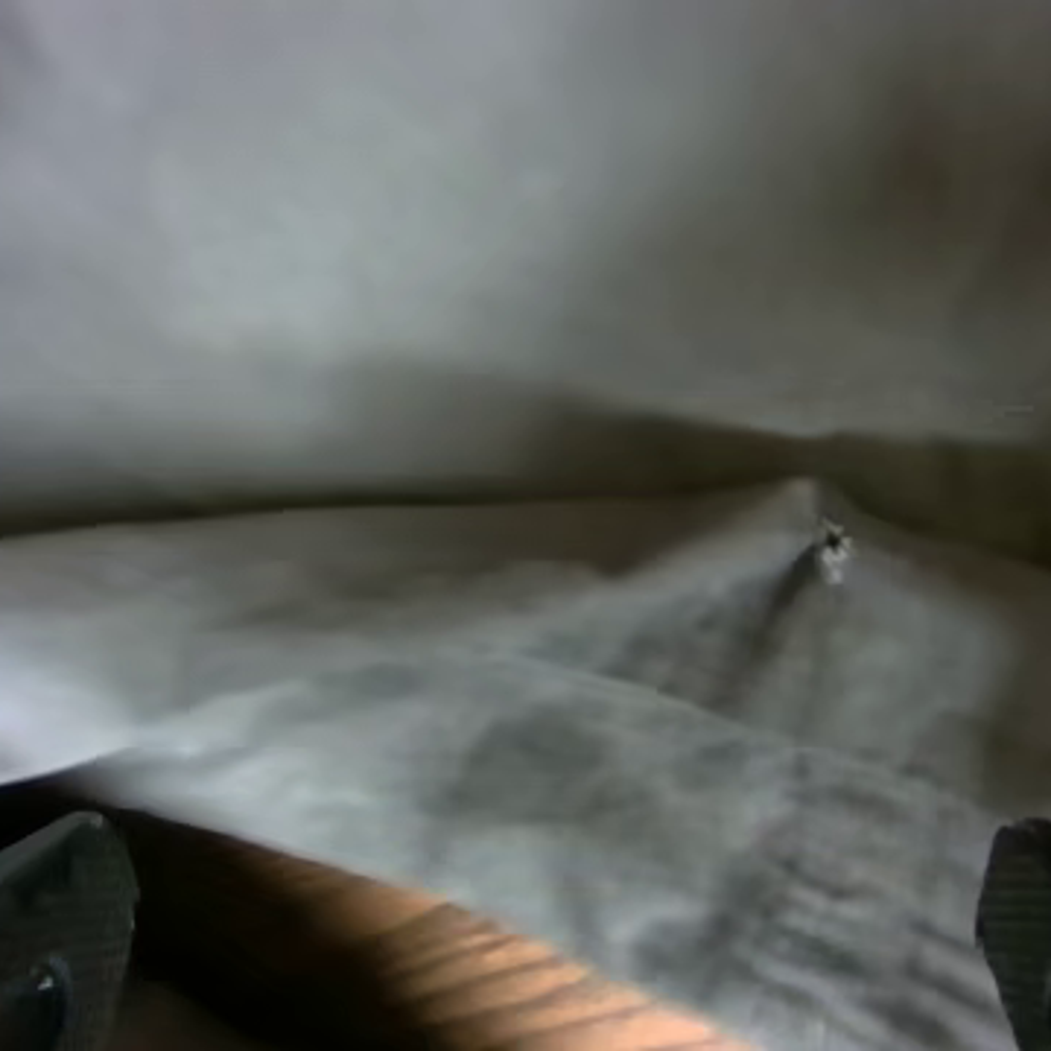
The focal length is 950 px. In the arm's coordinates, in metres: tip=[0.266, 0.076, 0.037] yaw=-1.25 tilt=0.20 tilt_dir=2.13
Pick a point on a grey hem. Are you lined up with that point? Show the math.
Grey hem: at (594, 734)
Going straight down, the gripper lands at: (617, 627)
Gap right in the picture ≈ -0.003 m
Gap up in the picture ≈ -0.021 m
Picture right, in the arm's axes = (cos(yaw), sin(yaw)) = (cos(-1.25), sin(-1.25)) = (0.315, -0.949)
Picture up, in the arm's axes = (-sin(yaw), cos(yaw)) = (0.949, 0.315)
Move = gap right × picture right + gap up × picture up = -0.003 × (0.315, -0.949) + (-0.021) × (0.949, 0.315) = (-0.021, -0.004) m
Goal = tip + move = (0.266, 0.076) + (-0.021, -0.004) = (0.245, 0.072) m
Length of the move = √((-0.021)² + (-0.004)²) = 0.021 m
Lined up (within 0.02 m)? 0.021 ≥ 0.02, so no
